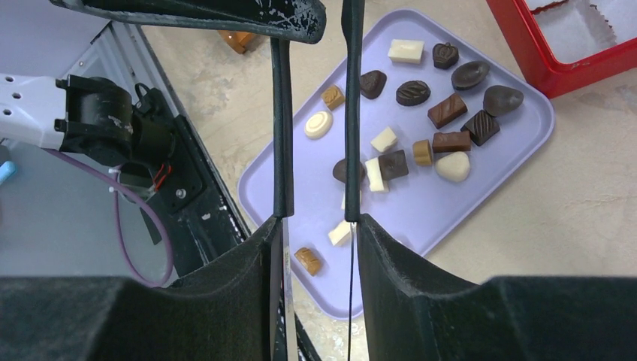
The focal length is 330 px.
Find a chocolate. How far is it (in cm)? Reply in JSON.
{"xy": [450, 108], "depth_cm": 32.9}
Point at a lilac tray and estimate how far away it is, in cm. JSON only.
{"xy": [425, 204], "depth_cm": 33.6}
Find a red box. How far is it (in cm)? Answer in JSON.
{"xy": [556, 77], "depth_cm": 27.0}
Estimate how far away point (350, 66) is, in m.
0.150
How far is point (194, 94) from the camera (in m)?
0.487
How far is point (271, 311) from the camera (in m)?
0.103
